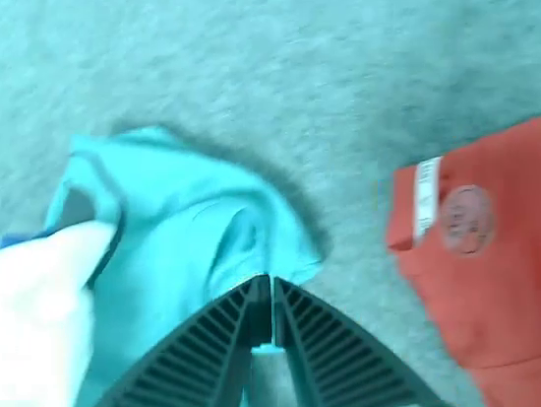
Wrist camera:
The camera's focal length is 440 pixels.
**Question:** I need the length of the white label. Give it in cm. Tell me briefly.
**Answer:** Around 4 centimeters, longest side.

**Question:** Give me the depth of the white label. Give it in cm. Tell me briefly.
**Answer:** 24 centimeters or so.

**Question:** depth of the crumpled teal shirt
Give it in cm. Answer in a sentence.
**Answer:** I'd say 24 centimeters.

